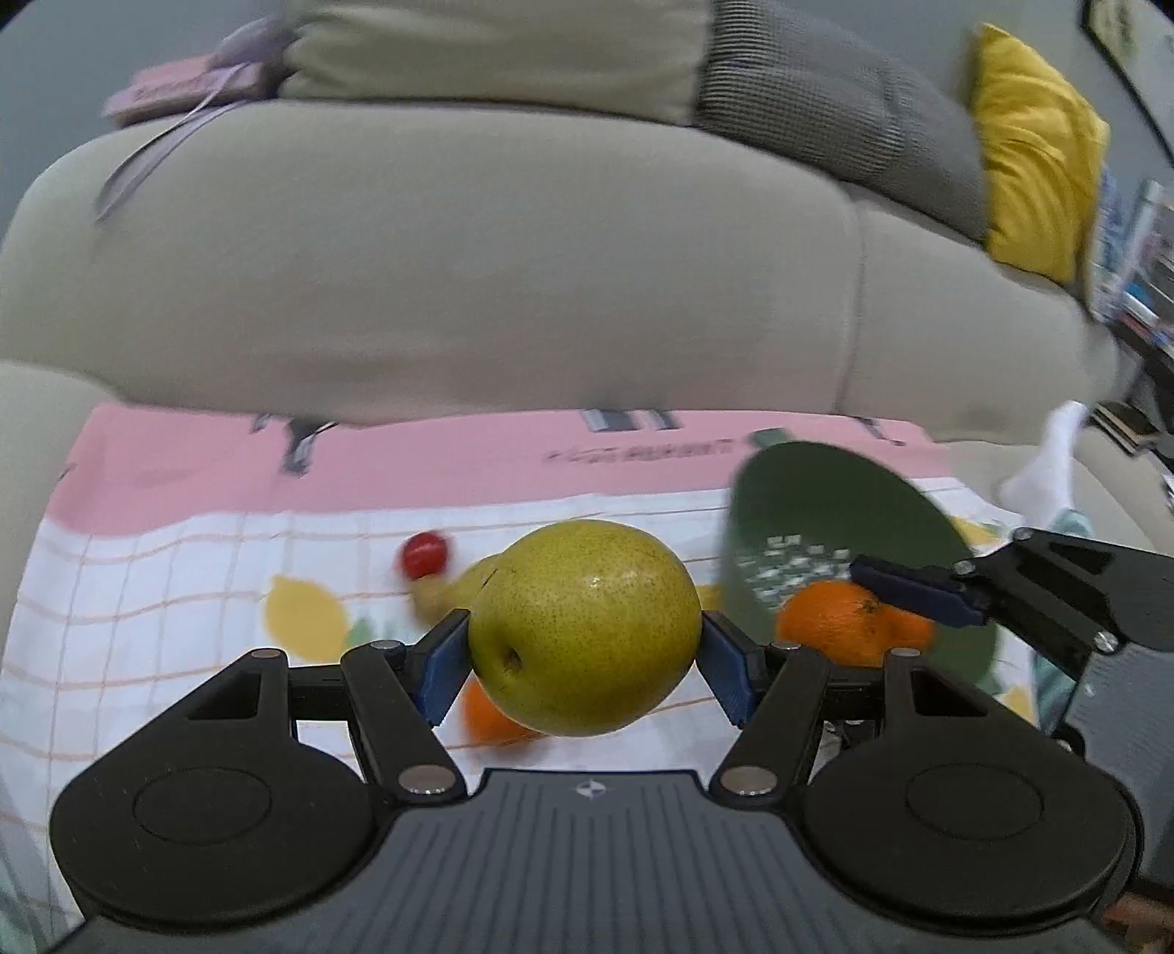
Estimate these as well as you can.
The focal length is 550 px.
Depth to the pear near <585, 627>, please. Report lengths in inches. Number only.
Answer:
4.4
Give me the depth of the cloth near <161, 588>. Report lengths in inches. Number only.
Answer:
10.2
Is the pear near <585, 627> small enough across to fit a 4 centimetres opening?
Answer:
no
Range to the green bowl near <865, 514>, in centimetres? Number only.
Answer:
36.2
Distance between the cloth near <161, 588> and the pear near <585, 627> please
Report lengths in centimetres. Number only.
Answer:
30.5
